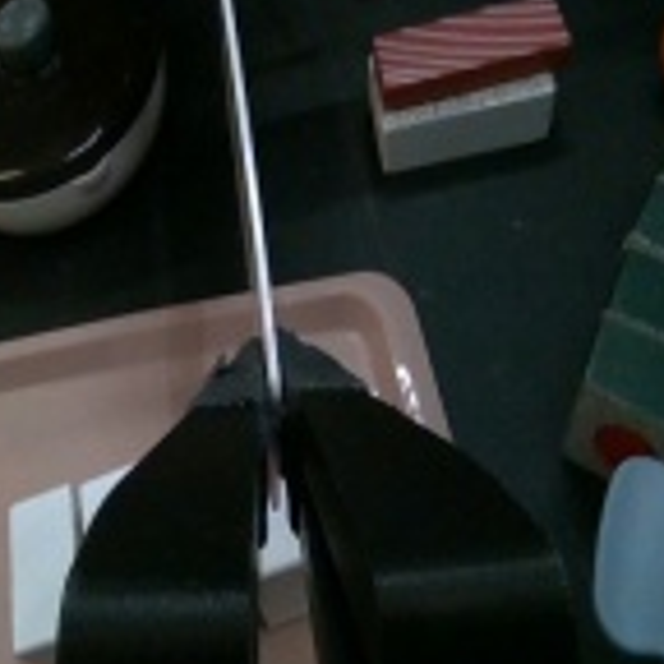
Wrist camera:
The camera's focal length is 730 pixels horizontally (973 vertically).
- Can the camera see the red-and-white striped block right now?
- Yes.
